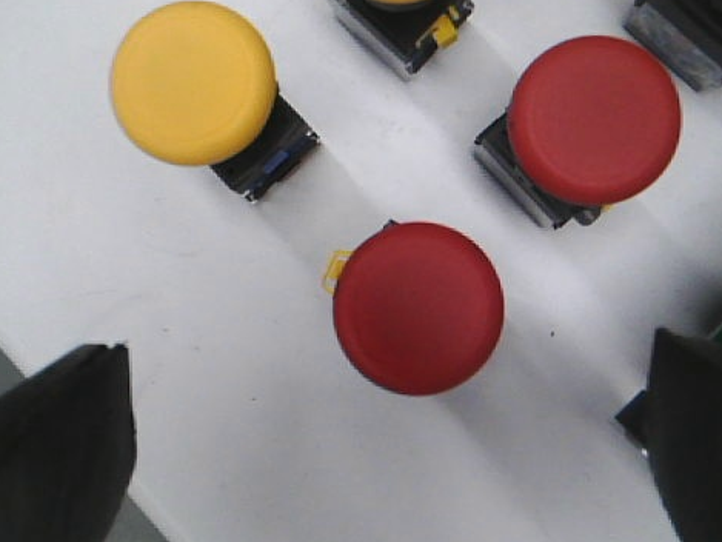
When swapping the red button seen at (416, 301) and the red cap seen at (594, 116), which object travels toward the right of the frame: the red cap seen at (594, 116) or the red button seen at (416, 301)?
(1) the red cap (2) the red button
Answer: 2
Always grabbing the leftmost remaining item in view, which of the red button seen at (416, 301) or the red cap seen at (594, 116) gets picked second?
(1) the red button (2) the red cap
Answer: 2
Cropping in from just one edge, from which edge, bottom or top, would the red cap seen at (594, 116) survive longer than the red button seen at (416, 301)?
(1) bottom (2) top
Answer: 1
